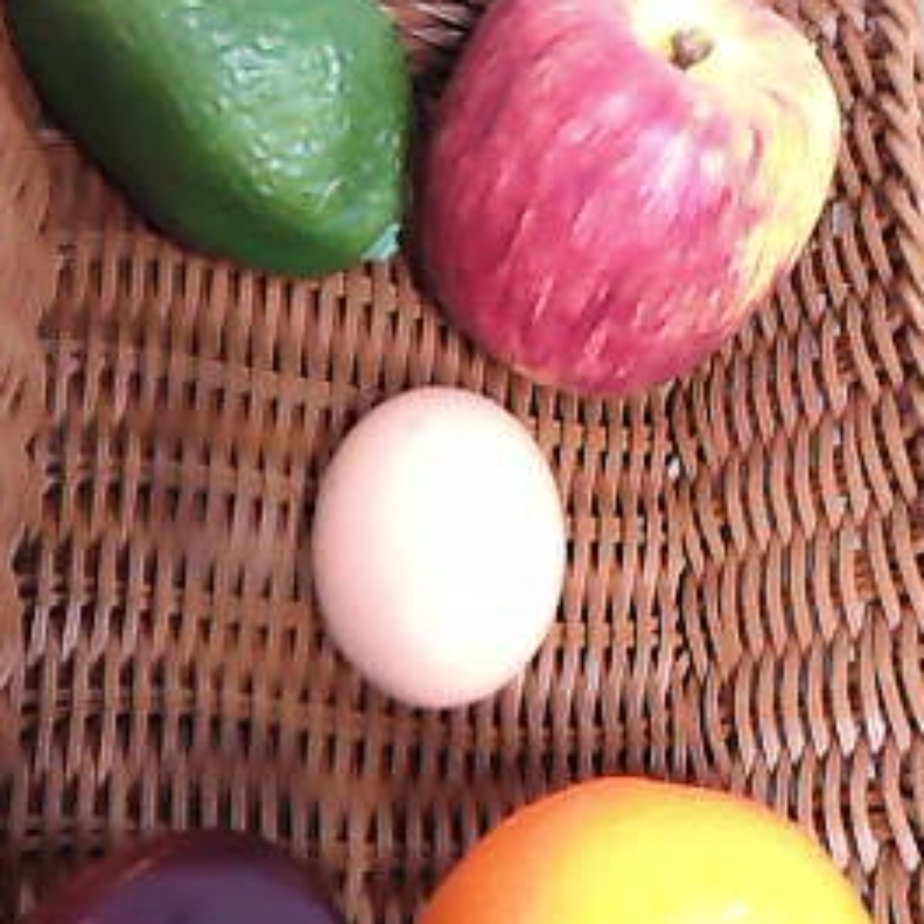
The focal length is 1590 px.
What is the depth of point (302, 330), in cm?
30.9
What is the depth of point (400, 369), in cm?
31.5
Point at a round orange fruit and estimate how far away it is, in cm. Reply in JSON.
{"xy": [638, 908], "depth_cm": 23.2}
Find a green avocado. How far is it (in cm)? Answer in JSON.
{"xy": [218, 57], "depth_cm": 26.1}
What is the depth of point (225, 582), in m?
0.29
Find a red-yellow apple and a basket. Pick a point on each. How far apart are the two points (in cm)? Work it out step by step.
Red-yellow apple: at (631, 166), depth ≈ 26.2 cm
Basket: at (47, 645), depth ≈ 27.3 cm
Gap across the image ≈ 12.6 cm
Depth gap = 27.3 - 26.2 = 1.1 cm
Total distance = √(gap across the image² + depth gap²) = √(12.6² + 1.1²) = 12.6 cm
